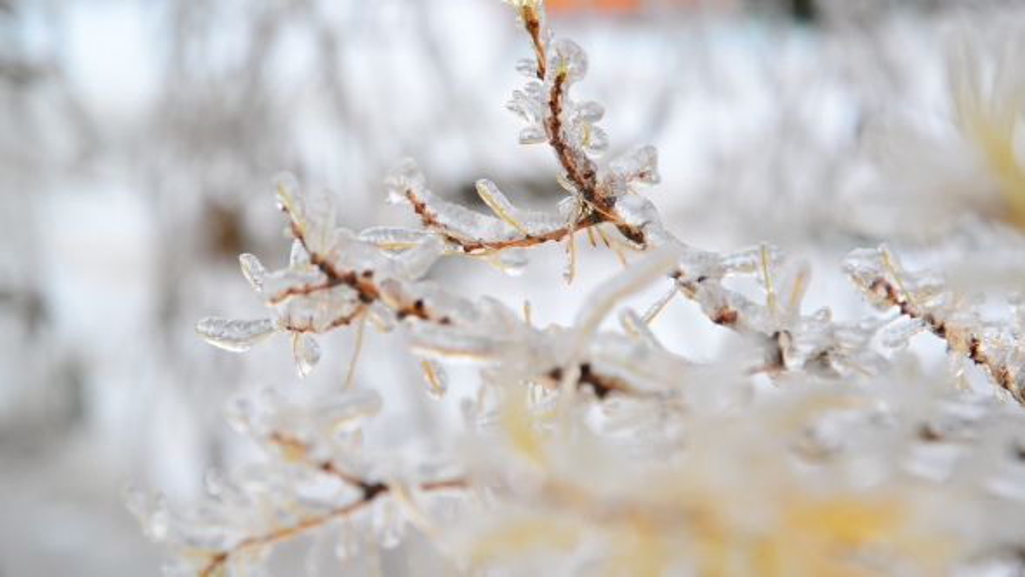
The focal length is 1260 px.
Input: camera to the small ice bead at pixel 235,332 distance pls
(Unit: cm) Use a full sentence.
Output: The depth at the small ice bead at pixel 235,332 is 30.8cm.
Input: The spot at 845,477 vs the spot at 362,268: is the first one nearer the camera?
Output: yes
Input: Is the spot at 348,313 at less than 12cm from the camera?
Output: no
Input: Tell me the distance from the viewpoint to the spot at 311,440. (Unit: cm) Use a full sentence.
Output: The camera sees the spot at 311,440 at a depth of 26.4cm.
Input: Any idea how far the small ice bead at pixel 235,332 is from the spot at 845,477, in cm? Use a full sentence.
Output: distance from the small ice bead at pixel 235,332 to the spot at 845,477 is roughly 15.1cm
